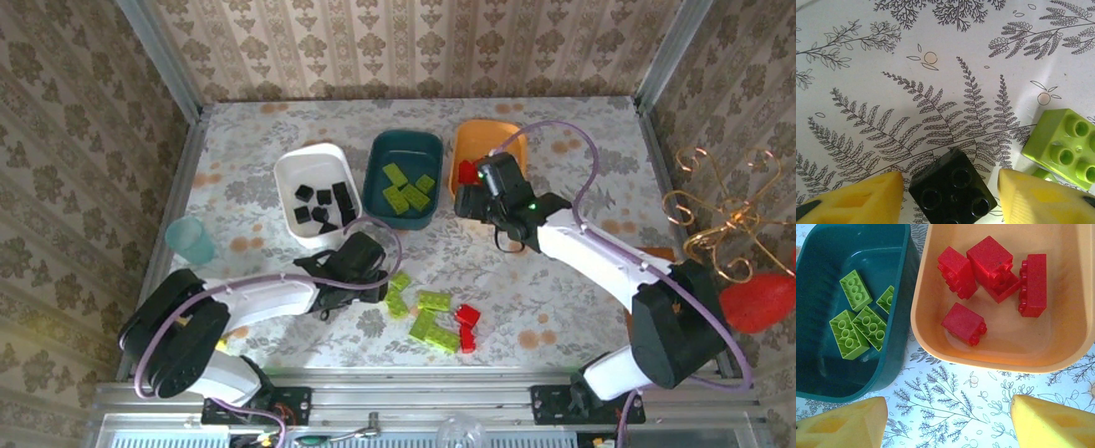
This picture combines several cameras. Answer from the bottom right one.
Operator: how much further does the gripper need to advance to be level with the orange plastic tray seen at x=1001, y=364
[a] 8.4 cm
[b] 5.8 cm
Robot: [b]
Operator: Exercise: find the lateral displacement from the fingertips to the orange plastic tray seen at x=1001, y=364.
[a] 4.5 cm right
[b] 4.5 cm left
Robot: [a]
